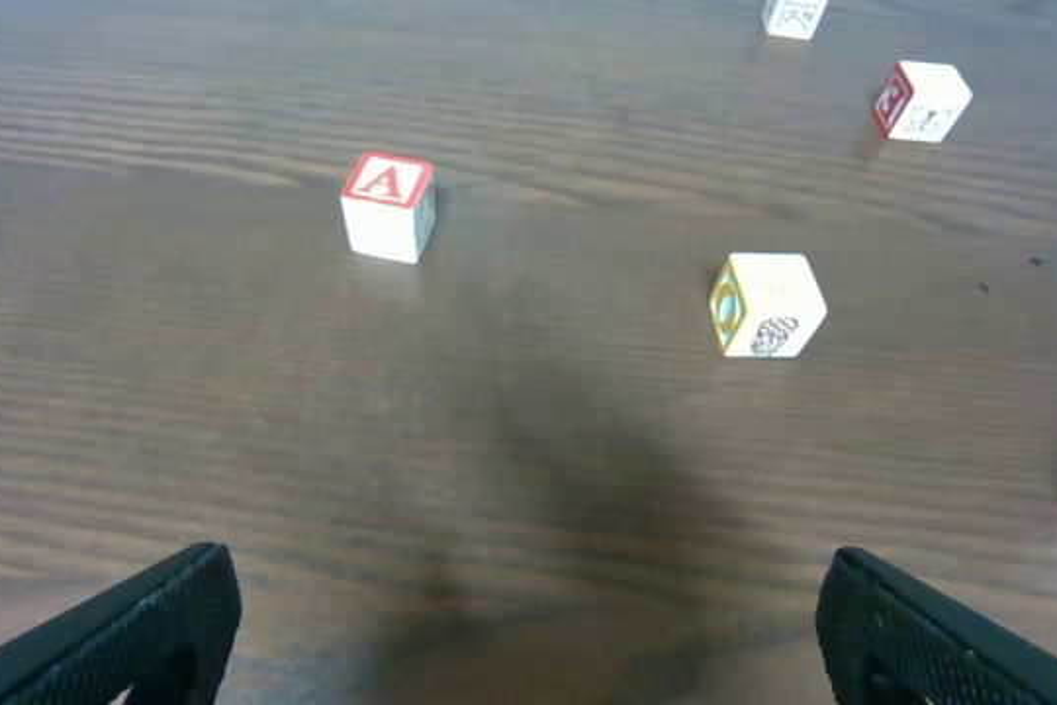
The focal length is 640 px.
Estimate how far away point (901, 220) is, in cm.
31.0
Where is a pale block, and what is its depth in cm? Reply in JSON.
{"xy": [768, 310], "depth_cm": 23.0}
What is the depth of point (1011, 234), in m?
0.310
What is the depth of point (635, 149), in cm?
32.7
